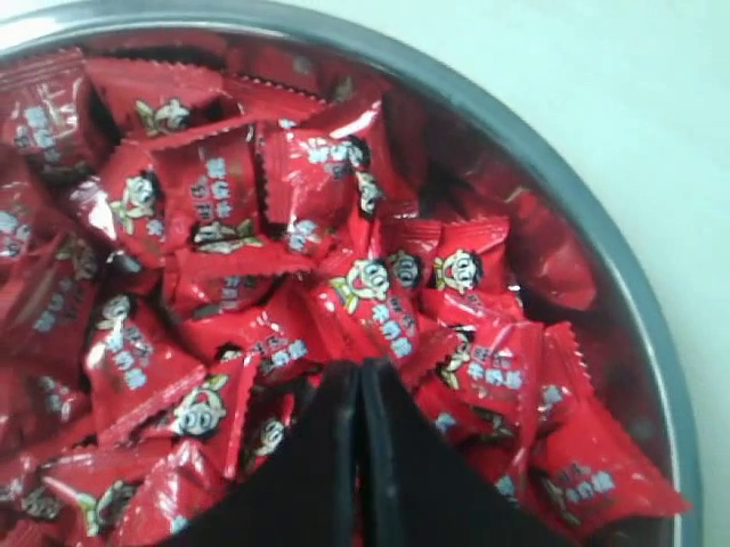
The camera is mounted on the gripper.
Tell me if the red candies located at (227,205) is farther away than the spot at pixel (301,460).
yes

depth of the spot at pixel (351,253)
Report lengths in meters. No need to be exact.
0.14 meters

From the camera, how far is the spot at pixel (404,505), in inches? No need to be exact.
3 inches

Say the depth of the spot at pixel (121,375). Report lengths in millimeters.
134 millimeters

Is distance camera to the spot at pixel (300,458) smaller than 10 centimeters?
yes

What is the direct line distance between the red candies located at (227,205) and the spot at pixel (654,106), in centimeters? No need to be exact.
14 centimeters

